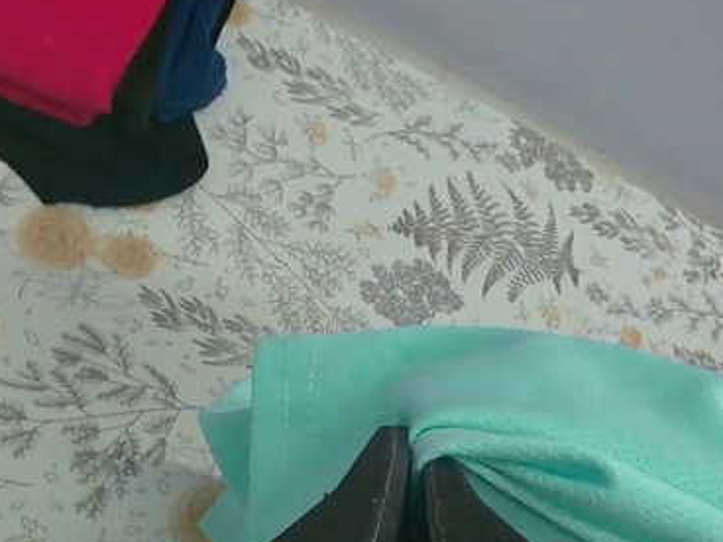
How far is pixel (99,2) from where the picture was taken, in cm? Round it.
45 centimeters.
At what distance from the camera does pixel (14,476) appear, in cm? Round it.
39 centimeters.
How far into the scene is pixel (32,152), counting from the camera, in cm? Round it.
46 centimeters.
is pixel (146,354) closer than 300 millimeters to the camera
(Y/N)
N.
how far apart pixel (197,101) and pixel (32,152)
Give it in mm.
103 millimeters.
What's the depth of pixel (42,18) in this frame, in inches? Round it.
17 inches.
